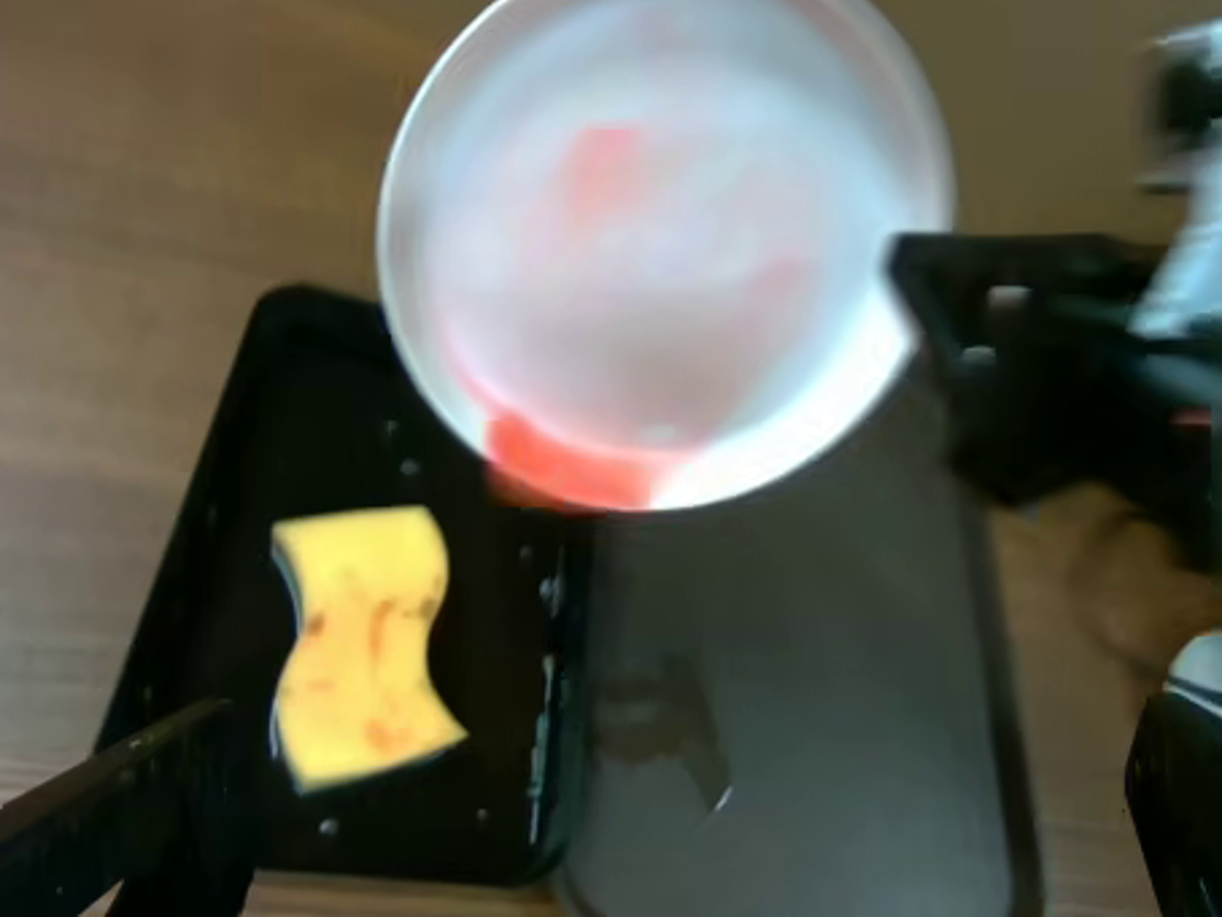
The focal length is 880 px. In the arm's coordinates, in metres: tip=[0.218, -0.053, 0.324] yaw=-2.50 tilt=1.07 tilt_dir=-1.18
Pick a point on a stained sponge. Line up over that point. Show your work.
Stained sponge: at (365, 640)
Going straight down, the gripper lands at: (344, 908)
Error right in the image ≈ -0.016 m, ignoring height (the point only appears right of the landing spot because of the viewpoint)
Error up in the image ≈ 0.103 m
Image right, in the arm's axes = (cos(yaw), sin(yaw)) = (cos(-2.50), sin(-2.50)) = (-0.801, -0.598)
Image up, in the arm's axes = (-sin(yaw), cos(yaw)) = (0.598, -0.801)
Move = error right × image right + error up × image up = -0.016 × (-0.801, -0.598) + 0.103 × (0.598, -0.801) = (0.074, -0.073) m
Target = tip + move = (0.218, -0.053) + (0.074, -0.073) = (0.292, -0.126) m
Length of the move = √(0.074² + (-0.073)²) = 0.104 m
Lined up already (within 0.02 m)? 0.104 ≥ 0.02, so no
